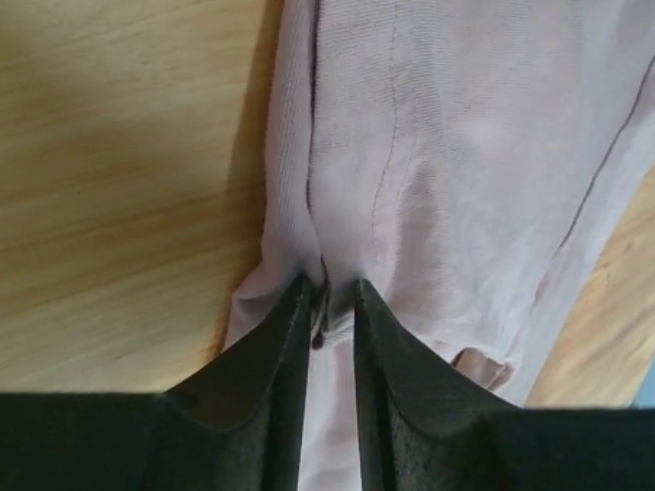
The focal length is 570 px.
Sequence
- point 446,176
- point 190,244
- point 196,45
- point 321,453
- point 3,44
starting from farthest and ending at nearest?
point 321,453 → point 446,176 → point 190,244 → point 196,45 → point 3,44

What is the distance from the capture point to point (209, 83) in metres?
0.11

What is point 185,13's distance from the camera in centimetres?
10.0

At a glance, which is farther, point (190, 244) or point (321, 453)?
point (321, 453)

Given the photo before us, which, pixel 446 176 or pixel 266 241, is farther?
pixel 446 176

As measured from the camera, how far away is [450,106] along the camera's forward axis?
153 millimetres

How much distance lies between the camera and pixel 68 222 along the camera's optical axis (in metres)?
0.10

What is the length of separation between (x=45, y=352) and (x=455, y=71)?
0.387 ft

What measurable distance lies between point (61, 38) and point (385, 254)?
101 millimetres

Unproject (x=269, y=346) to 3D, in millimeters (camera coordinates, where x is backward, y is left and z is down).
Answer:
(-100, 10, 17)

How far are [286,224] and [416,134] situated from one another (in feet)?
0.14

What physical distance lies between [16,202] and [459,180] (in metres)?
0.12

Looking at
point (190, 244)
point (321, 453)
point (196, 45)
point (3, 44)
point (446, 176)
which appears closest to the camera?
point (3, 44)

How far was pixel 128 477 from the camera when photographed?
0.03 meters

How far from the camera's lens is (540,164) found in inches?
7.90

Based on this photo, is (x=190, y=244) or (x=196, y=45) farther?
(x=190, y=244)

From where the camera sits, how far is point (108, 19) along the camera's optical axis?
0.301 ft

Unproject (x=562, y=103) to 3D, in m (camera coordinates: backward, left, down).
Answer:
(-0.192, -0.081, -0.049)

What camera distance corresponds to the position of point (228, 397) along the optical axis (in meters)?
0.08

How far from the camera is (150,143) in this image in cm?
10.8

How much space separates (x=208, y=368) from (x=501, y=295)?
157 millimetres

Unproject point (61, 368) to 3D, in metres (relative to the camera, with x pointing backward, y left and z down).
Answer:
(-0.120, 0.055, 0.026)

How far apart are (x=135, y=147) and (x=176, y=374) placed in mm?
62
